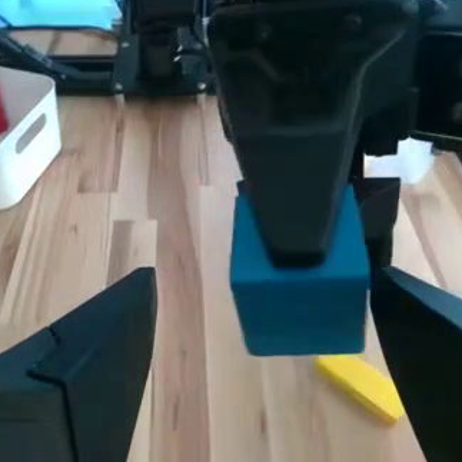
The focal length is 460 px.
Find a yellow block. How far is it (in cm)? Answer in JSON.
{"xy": [359, 389], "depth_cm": 35.5}
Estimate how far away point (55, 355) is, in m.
0.065
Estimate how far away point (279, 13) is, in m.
0.128
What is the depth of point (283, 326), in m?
0.107
